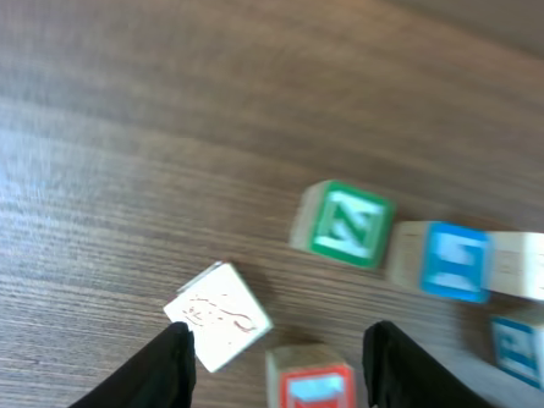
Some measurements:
How far into the scene is the red-lettered cube at pixel column 312, row 391, counting from the camera? Approx. 0.157 m.
What depth does the camera see pixel column 47, row 161 at? Approx. 0.180 m.
Tell me which of pixel column 4, row 73 and pixel column 417, row 128 sits nearer to the lens. Pixel column 4, row 73.
Pixel column 340, row 153 is how far from the camera? Approx. 0.197 m.
Camera-to-pixel column 91, row 174 range? Approx. 0.182 m.
At what distance from the camera does pixel column 430, row 18 appear? Approx. 0.214 m.
Pixel column 47, row 161 is how far from pixel column 4, row 73? Approx. 0.044 m.
